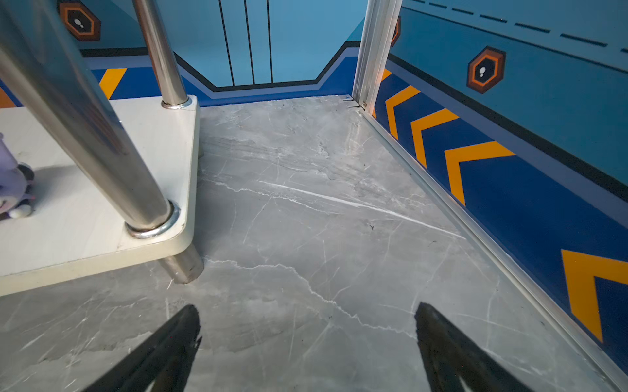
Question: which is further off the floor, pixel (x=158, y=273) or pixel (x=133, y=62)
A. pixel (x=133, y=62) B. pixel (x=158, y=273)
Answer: A

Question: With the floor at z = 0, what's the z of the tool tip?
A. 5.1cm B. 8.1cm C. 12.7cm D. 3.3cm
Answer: B

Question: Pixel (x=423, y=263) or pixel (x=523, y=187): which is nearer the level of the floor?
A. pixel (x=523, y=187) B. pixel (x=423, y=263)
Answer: B

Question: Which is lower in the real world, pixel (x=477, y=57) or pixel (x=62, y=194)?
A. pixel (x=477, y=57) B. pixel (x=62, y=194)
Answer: B

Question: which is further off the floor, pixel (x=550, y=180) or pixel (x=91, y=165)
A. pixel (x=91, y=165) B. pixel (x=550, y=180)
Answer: A

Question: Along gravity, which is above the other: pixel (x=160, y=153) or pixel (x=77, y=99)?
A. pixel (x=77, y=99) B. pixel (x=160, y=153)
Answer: A

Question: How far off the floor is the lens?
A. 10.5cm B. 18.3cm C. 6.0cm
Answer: B

